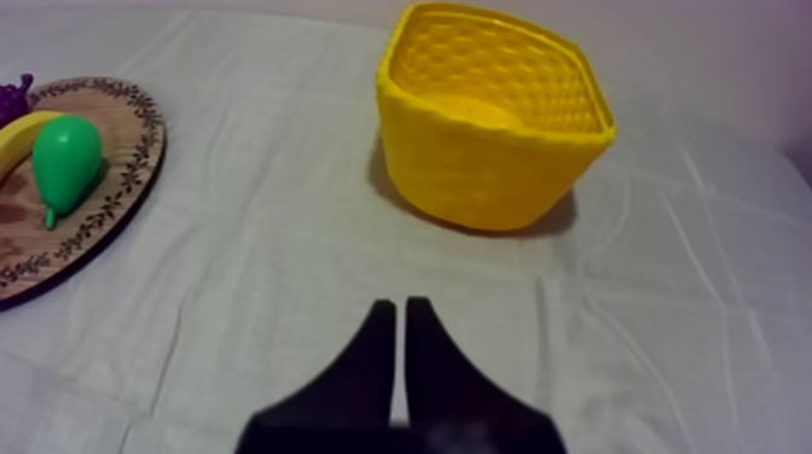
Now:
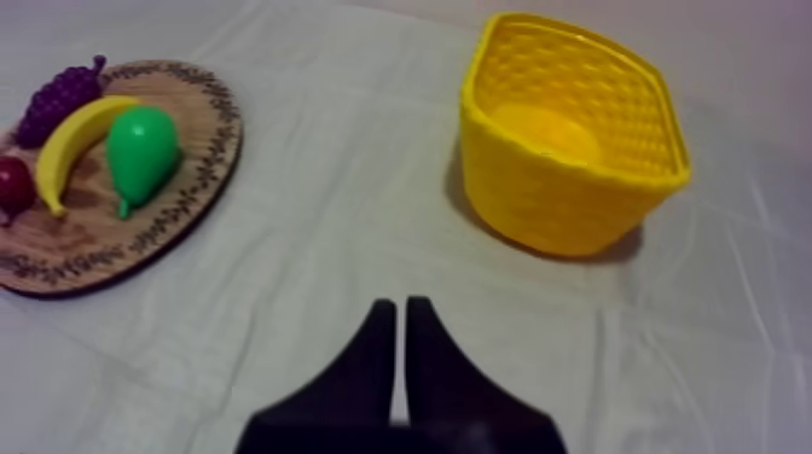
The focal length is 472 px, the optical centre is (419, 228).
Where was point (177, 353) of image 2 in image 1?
[105, 356]
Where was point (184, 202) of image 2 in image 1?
[108, 207]
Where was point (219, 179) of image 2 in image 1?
[143, 183]
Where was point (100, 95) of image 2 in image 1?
[28, 112]
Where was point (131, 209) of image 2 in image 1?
[57, 218]
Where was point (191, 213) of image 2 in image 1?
[115, 216]
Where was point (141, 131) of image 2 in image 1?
[66, 137]
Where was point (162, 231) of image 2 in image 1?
[87, 236]
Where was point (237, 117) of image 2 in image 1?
[161, 124]
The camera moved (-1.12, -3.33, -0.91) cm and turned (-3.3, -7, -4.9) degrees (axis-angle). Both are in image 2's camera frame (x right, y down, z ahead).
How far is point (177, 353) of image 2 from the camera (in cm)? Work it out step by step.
Match in image 1: (105, 356)
Lens distortion: too large to triangulate
Depth by eye ~ 27.8 cm
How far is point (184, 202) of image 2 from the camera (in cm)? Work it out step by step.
Match in image 1: (108, 207)
Lens distortion: too large to triangulate
Depth by eye ~ 34.3 cm
